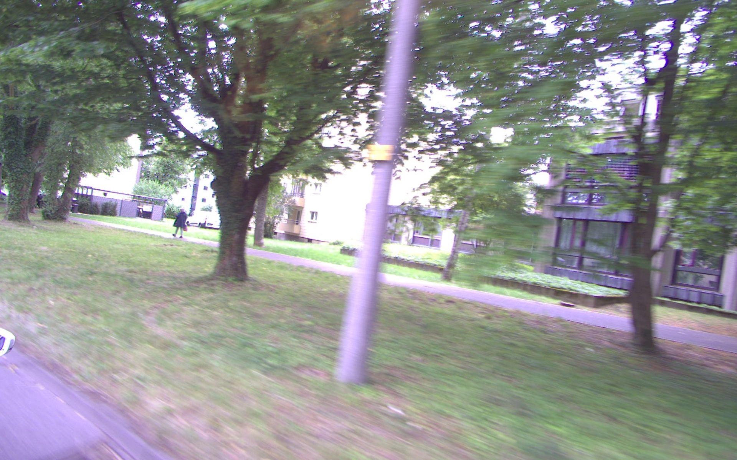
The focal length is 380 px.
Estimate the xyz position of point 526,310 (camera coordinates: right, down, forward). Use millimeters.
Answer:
(4259, 1839, 10306)

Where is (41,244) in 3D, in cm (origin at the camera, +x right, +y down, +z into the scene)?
(-999, 11, 1150)

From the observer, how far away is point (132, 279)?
781cm

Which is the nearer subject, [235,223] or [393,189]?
[393,189]

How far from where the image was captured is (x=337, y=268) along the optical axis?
15.6 metres

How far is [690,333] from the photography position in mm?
9748

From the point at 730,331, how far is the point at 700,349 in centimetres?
507

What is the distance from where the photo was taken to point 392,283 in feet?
39.9

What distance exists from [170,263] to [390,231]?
978cm

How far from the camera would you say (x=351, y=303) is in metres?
9.12

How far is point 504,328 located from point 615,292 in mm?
8953

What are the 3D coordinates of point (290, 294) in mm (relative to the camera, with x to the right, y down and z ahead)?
(-1842, 1190, 8710)

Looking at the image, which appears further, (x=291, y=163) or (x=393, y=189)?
(x=291, y=163)

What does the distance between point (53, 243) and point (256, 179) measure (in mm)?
8498

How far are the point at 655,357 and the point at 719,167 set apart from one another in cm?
474

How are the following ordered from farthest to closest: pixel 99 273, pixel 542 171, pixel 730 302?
pixel 730 302, pixel 99 273, pixel 542 171

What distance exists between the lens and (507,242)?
3.17 m

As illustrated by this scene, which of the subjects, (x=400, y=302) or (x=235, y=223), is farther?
(x=400, y=302)

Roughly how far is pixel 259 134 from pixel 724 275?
60.1ft

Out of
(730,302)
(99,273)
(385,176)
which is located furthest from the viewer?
(730,302)

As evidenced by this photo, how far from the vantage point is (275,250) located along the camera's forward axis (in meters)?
21.9

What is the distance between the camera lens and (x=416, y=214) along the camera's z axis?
10558 mm

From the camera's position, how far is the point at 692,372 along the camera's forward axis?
21.2 feet
